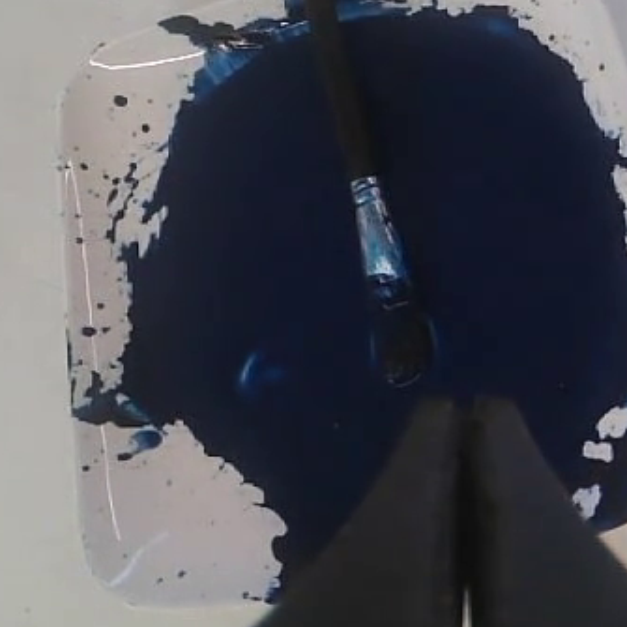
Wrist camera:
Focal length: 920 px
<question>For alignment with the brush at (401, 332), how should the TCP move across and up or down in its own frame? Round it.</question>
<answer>Go 2 centimetres left and 8 centimetres down.</answer>
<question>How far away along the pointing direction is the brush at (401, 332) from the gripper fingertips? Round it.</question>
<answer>Around 20 centimetres to go.</answer>
